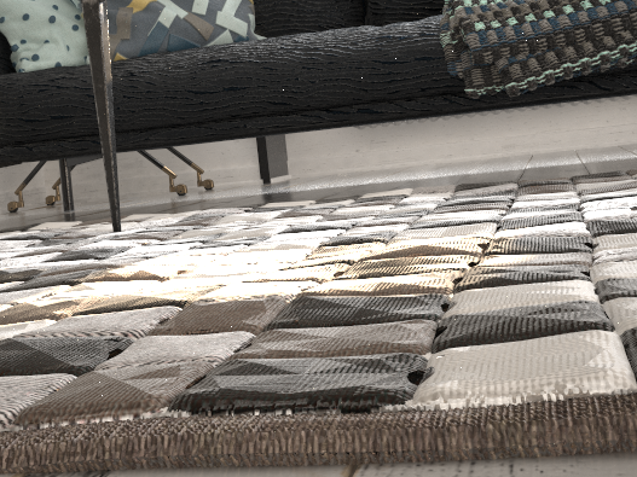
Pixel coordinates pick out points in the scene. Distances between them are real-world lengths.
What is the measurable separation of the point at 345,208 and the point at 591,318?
1.28 m

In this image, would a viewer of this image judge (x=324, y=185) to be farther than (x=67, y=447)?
Yes

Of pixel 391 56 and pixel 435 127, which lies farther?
pixel 435 127

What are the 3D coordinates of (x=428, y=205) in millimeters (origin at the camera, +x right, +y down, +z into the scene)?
(172, -52, 1704)

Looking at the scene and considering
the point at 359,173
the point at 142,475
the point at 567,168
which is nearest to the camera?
the point at 142,475

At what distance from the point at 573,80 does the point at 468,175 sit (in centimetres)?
76

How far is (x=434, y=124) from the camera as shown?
4342 mm

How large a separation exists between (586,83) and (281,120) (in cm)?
68

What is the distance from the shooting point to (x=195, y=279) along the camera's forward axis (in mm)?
1050

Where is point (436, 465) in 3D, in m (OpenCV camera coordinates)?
(0.05, 0.09, 0.46)

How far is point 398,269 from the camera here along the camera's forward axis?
37.2 inches

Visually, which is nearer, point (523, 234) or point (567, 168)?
point (523, 234)

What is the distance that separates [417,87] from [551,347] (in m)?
1.85

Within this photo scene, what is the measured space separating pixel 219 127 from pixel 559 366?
203cm

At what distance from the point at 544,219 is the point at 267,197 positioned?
1.80 metres

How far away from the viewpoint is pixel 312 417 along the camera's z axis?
1.64ft

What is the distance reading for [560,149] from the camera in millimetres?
4222

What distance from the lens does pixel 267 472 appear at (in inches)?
18.7

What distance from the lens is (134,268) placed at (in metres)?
1.15

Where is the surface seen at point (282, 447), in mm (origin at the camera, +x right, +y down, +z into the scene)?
(-16, 89, 477)

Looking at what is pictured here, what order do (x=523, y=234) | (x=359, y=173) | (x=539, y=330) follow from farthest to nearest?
(x=359, y=173), (x=523, y=234), (x=539, y=330)

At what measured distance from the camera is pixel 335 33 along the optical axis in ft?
8.25

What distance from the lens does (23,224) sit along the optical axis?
297 centimetres
